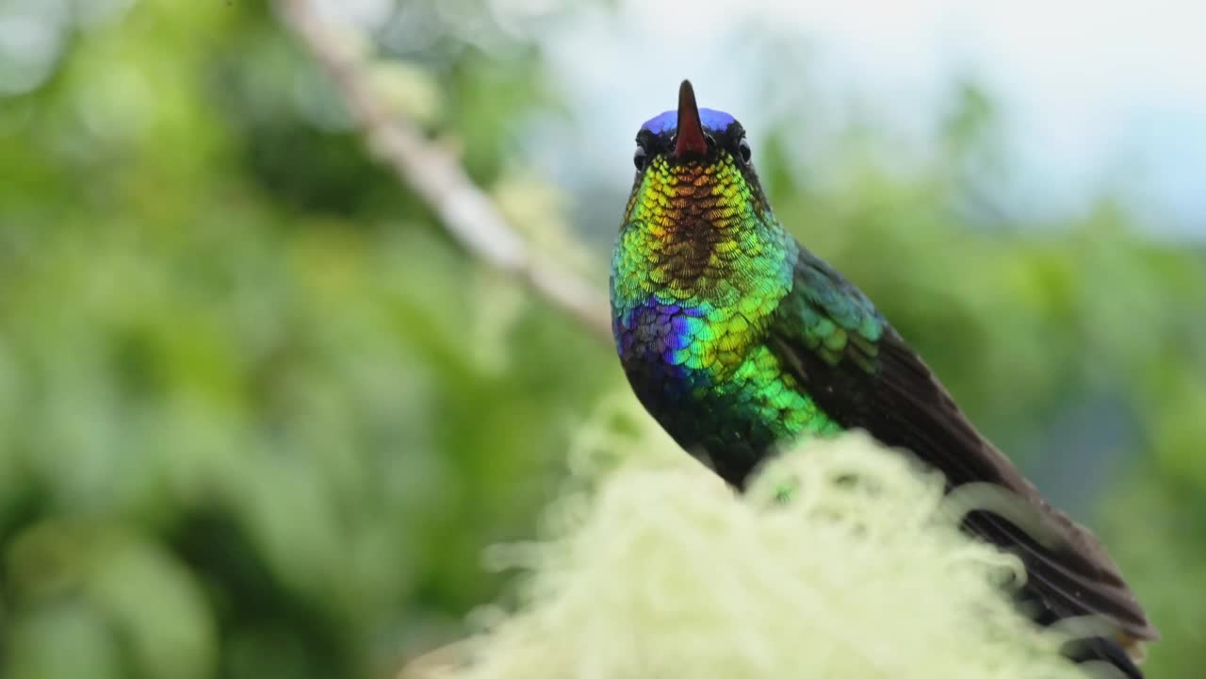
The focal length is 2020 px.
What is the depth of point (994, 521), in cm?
24.1
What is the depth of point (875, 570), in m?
0.202
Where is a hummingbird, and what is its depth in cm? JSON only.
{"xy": [813, 361], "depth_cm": 25.4}
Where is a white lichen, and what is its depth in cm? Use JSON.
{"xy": [762, 579], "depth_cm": 19.5}
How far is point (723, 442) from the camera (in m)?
0.249
